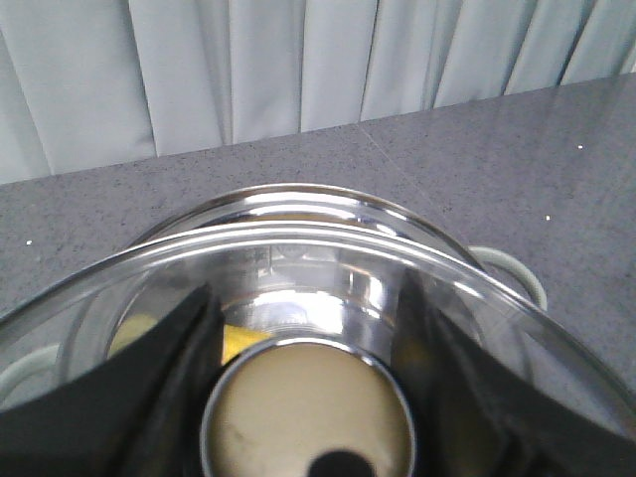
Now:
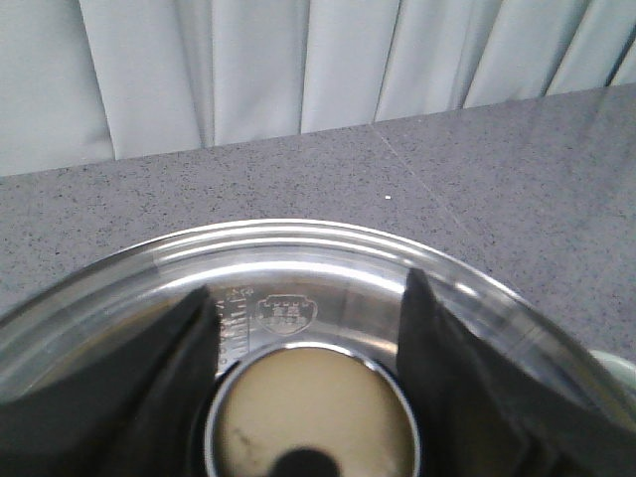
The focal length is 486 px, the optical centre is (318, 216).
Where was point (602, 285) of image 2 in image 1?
[532, 236]
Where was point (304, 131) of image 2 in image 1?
[303, 130]
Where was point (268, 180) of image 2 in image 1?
[276, 168]
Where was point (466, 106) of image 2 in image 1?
[435, 106]
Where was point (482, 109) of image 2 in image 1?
[449, 108]
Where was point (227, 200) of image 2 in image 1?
[245, 184]
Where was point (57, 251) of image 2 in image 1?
[122, 223]
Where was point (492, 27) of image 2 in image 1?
[451, 41]
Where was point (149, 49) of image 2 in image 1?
[184, 71]
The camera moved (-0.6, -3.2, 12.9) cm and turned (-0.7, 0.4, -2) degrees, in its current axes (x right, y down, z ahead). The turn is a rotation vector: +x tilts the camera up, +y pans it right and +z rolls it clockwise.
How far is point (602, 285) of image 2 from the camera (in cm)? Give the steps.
In image 1: (532, 236)
Lens distortion: small
With the camera's turn undone = (532, 236) rotated by (0.7, -0.4, 2) degrees = (527, 237)
Shift in x = 527 - 602 = -75 px
Pixels from centre = 527 - 318 = 209 px
Depth = (focal length × move right - pixels from centre × move ahead) / shift = (486 × (-0.6) - 209 × 12.9) / (-75) = (-291.6 - 2696.1) / (-75) = -2987.7 / (-75) = 39.8 cm
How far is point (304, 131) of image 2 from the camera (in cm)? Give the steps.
In image 1: (303, 130)
Lens distortion: small
With the camera's turn undone = (303, 130) rotated by (0.7, -0.4, 2) degrees = (303, 123)
Shift in y = 123 - 131 = -8 px, too small to triangulate
Estimated depth ≈ 53.4 cm
